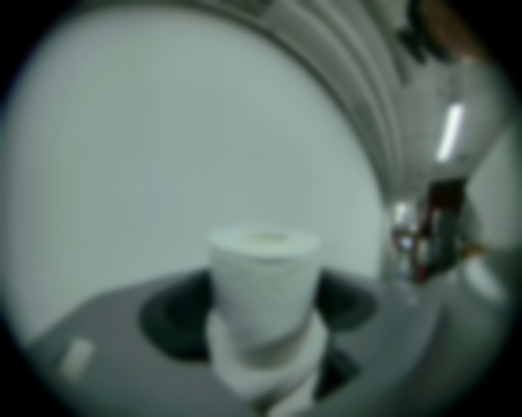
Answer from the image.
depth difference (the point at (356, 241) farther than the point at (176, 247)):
0.52 metres
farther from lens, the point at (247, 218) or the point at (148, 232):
The point at (247, 218)
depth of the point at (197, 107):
0.21 metres
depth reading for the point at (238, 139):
0.27 metres
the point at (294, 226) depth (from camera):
0.35 metres
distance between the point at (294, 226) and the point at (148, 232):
0.35 metres
